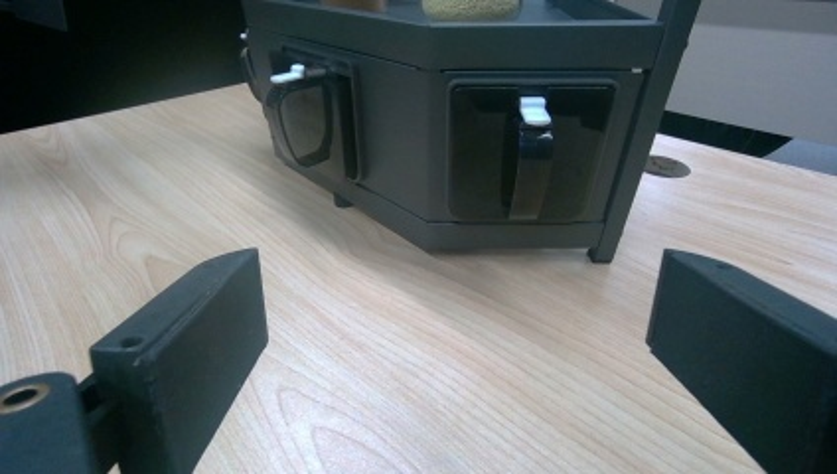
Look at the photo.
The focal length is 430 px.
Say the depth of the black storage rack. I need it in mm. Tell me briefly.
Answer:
Roughly 241 mm from the viewpoint.
